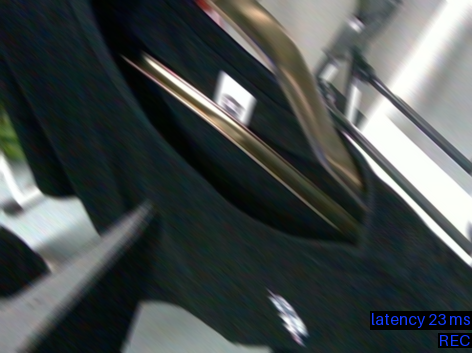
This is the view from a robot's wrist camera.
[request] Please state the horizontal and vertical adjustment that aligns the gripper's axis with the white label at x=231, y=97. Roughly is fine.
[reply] 3 cm left; 1 cm up
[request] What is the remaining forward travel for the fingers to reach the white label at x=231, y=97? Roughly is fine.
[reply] 8 cm
